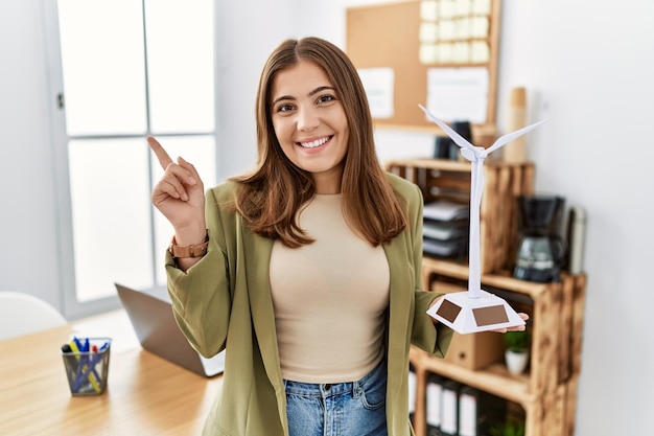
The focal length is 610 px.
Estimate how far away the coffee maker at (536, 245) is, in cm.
239.3
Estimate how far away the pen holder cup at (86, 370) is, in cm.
146.0
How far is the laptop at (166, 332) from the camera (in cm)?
160.0
